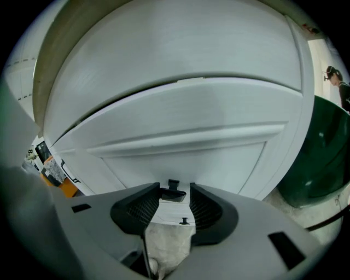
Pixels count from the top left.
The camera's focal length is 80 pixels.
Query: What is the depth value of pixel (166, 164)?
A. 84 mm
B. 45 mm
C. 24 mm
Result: A
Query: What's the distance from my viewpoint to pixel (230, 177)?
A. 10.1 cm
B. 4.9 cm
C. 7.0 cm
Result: A
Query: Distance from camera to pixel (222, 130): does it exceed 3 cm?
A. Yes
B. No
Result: A
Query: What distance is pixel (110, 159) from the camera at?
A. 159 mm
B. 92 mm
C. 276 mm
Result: B
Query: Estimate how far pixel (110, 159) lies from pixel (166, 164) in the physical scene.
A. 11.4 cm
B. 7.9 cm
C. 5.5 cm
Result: B
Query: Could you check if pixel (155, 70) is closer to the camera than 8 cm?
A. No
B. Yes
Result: B
